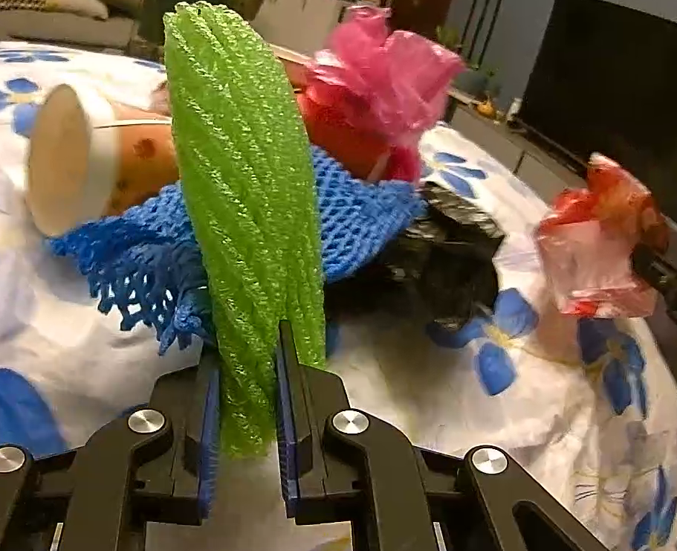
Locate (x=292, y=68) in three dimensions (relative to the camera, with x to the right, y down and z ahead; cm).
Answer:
(-2.9, -14.7, 29.9)

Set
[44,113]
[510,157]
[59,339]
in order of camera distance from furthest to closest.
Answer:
[510,157] → [44,113] → [59,339]

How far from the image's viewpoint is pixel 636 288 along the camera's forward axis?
252mm

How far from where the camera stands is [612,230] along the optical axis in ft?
0.876

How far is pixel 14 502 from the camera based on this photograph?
50mm

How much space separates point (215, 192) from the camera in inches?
4.01

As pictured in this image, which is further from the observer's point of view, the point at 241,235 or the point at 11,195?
the point at 11,195

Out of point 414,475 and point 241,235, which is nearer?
point 414,475

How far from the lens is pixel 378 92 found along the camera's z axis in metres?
0.276

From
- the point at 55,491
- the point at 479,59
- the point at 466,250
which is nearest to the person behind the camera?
the point at 55,491

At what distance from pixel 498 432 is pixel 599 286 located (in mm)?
125

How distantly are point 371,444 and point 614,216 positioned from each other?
27.0 centimetres

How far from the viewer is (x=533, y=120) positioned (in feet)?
7.216

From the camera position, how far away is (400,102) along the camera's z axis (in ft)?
0.903

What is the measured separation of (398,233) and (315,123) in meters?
0.115

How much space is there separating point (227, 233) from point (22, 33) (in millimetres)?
1667

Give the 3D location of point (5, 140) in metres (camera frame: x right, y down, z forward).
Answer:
(-0.190, -0.076, 0.201)

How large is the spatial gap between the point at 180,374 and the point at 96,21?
6.420ft

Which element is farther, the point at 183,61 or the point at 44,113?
the point at 44,113

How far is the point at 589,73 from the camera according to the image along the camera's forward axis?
1.815m

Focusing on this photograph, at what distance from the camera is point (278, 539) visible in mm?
142

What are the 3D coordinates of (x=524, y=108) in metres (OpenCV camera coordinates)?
(1.072, -0.882, 2.259)
